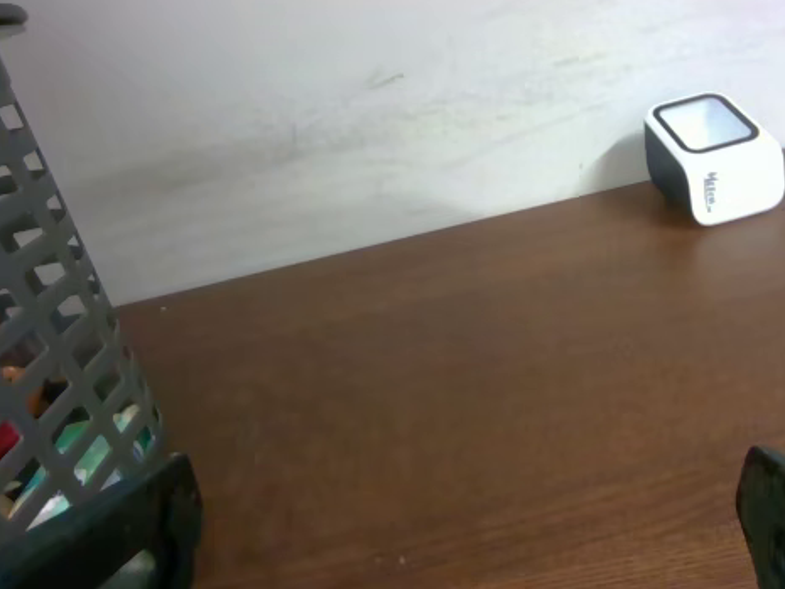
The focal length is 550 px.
<question>How far are you from the grey basket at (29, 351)? Measure from the fingertips.
a. 27.4 centimeters b. 12.9 centimeters c. 58.4 centimeters</question>
<answer>a.</answer>
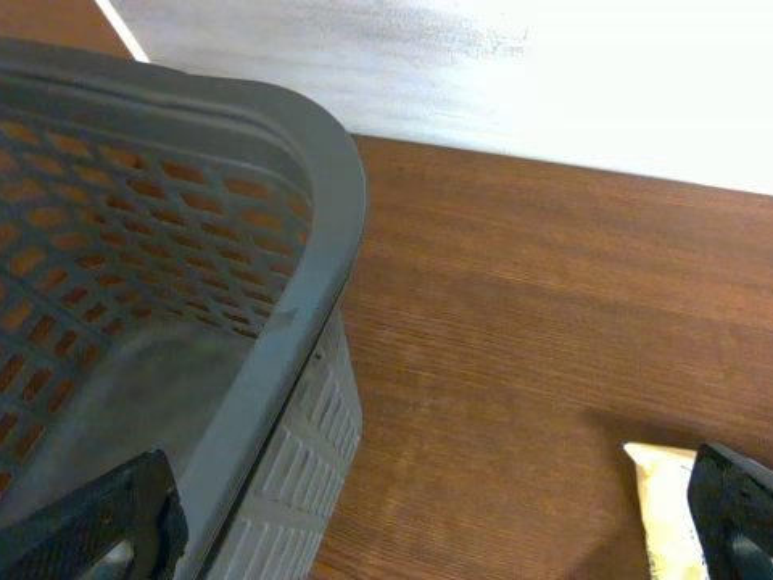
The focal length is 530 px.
<question>How far are you from the grey basket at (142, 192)? Measure from the fingertips.
a. 26.9 centimeters b. 72.2 centimeters c. 16.4 centimeters d. 44.1 centimeters</question>
<answer>a.</answer>
